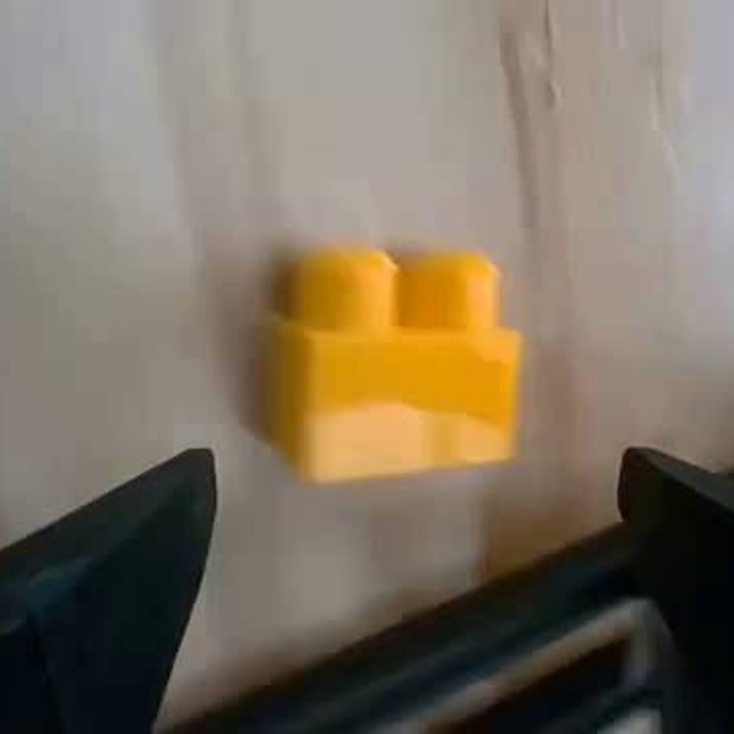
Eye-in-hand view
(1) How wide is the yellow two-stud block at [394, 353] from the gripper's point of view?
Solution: ~7.0 cm.
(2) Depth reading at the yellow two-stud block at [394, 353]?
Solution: ~17.6 cm.
